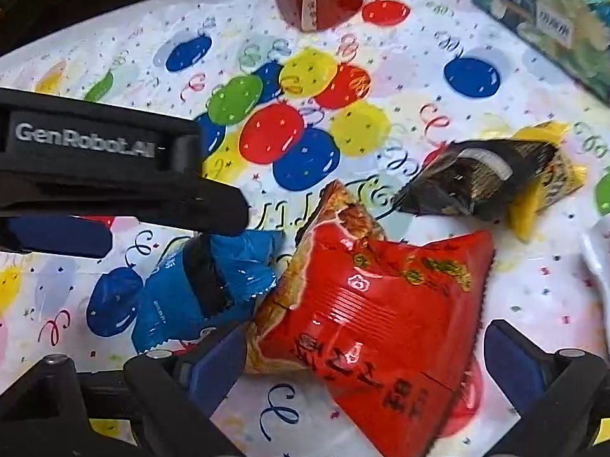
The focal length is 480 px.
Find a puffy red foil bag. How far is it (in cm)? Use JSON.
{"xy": [383, 317], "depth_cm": 17.0}
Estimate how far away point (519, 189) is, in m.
0.206
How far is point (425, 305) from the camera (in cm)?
17.5
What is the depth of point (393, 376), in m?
0.163
